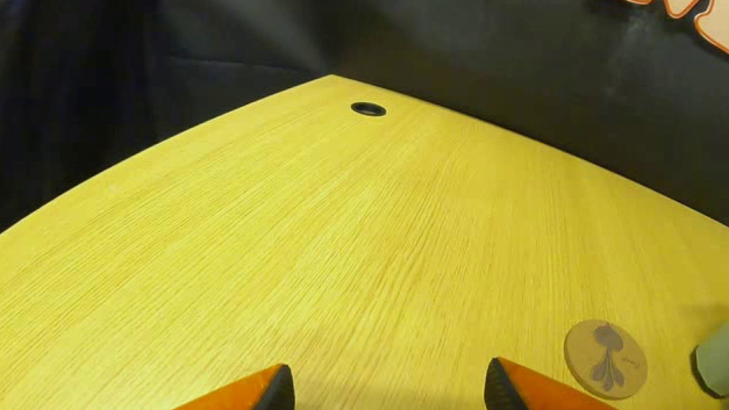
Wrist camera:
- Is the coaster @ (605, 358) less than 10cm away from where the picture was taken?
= no
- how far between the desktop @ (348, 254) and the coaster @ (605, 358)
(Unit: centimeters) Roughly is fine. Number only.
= 21
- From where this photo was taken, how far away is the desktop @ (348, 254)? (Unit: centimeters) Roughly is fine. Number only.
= 26
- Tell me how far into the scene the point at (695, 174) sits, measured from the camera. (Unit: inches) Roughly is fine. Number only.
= 19
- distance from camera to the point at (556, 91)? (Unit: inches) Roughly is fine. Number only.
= 21
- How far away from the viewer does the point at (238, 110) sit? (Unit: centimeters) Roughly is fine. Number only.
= 45
